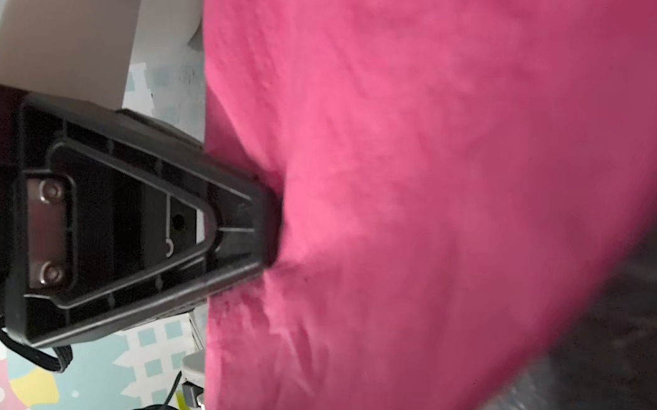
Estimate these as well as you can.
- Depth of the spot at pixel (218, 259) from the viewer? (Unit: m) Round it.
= 0.09
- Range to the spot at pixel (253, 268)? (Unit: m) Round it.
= 0.08
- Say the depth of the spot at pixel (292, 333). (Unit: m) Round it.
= 0.07
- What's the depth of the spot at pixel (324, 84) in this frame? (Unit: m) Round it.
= 0.07
